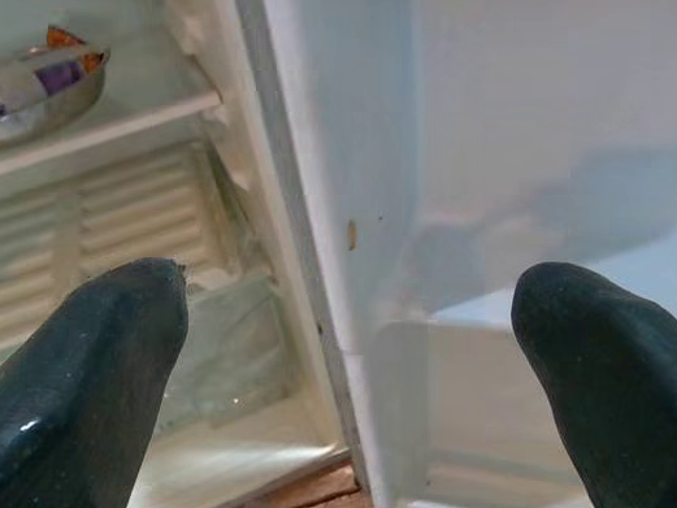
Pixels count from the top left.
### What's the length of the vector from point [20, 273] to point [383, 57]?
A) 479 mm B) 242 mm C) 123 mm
A

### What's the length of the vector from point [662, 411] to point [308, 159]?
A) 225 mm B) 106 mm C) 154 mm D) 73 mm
C

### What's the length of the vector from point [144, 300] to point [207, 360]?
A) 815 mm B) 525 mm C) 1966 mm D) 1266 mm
B

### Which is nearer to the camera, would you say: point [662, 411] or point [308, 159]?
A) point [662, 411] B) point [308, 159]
A

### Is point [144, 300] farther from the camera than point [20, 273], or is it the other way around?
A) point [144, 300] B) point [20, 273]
B

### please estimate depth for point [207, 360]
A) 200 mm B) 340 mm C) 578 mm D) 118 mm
C

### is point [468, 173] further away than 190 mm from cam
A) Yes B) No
A

